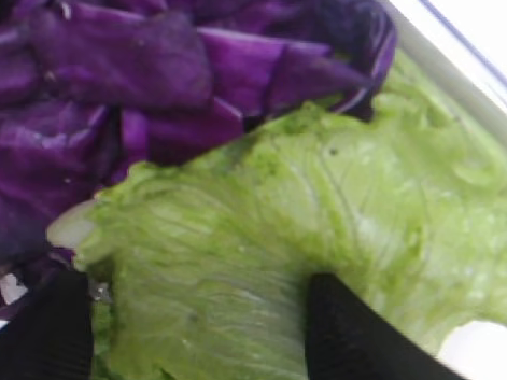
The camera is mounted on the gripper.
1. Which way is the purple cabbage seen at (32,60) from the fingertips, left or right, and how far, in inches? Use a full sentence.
The off-center distance of the purple cabbage seen at (32,60) from the gripper centerline is 1.4 in left.
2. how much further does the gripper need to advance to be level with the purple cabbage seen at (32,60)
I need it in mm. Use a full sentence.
Along where the gripper points, the separation between its tips and the purple cabbage seen at (32,60) is 7 mm.
